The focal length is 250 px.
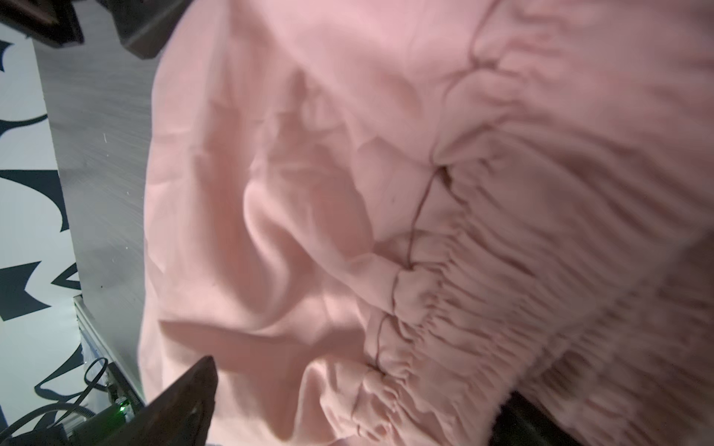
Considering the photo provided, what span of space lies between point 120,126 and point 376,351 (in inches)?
11.92

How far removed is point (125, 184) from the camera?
265mm

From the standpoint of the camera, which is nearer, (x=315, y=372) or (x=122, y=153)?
(x=315, y=372)

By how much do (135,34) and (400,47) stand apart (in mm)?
113

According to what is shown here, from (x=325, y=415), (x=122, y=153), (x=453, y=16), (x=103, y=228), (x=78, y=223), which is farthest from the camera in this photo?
(x=78, y=223)

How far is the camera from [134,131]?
0.22 metres

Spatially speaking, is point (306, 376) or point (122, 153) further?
point (122, 153)

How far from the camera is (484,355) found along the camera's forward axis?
0.281 ft

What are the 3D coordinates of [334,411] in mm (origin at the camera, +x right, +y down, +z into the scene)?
(-6, 84, 119)

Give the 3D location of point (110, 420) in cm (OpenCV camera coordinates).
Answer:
(-35.3, 27.7, 37.3)

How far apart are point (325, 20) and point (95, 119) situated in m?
0.35

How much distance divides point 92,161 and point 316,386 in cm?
39.3

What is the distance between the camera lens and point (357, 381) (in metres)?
0.12

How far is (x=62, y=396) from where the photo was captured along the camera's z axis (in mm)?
579

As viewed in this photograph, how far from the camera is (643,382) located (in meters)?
0.07

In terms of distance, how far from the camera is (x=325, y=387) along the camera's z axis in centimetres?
12.3

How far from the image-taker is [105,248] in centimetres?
36.1
